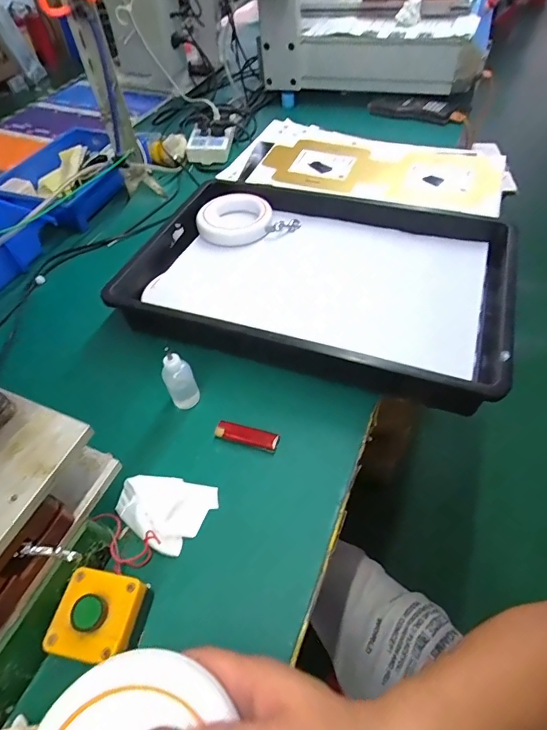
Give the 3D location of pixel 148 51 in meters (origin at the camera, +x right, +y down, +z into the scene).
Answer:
(-0.332, -0.837, 1.120)

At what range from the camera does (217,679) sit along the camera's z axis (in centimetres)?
27.6

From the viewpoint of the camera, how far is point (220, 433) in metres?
0.53

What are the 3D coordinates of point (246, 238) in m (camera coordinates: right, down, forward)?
(-0.046, -0.219, 0.727)

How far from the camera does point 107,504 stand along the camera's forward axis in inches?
18.77

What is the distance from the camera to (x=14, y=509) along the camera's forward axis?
1.091 ft

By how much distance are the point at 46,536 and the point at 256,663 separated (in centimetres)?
20.7

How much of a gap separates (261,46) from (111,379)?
37.75 inches

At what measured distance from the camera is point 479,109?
1.19m

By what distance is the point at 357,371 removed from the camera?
516 mm

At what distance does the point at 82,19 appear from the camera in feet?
2.13

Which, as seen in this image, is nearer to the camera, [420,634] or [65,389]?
[420,634]

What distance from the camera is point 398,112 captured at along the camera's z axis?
1.08m

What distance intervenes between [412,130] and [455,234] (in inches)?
22.52

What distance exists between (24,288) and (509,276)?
774mm

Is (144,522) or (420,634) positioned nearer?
(144,522)

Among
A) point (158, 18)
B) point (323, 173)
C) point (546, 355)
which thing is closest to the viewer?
point (323, 173)

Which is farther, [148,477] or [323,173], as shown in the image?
[323,173]

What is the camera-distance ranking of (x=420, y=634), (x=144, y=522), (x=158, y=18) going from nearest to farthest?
(x=144, y=522), (x=420, y=634), (x=158, y=18)

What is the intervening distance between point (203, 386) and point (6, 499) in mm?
280

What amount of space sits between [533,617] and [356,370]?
28.7cm

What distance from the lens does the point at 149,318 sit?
618 millimetres

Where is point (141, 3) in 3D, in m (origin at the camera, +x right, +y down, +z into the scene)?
(-0.327, -0.894, 1.038)
